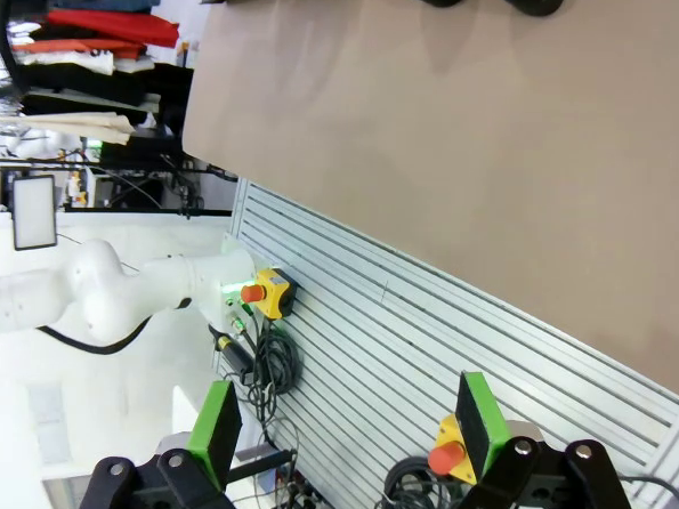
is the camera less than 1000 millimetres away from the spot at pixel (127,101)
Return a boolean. False
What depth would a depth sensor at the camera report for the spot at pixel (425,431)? 613 millimetres
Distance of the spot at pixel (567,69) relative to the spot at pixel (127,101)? 1784 millimetres
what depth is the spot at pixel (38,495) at 992 millimetres
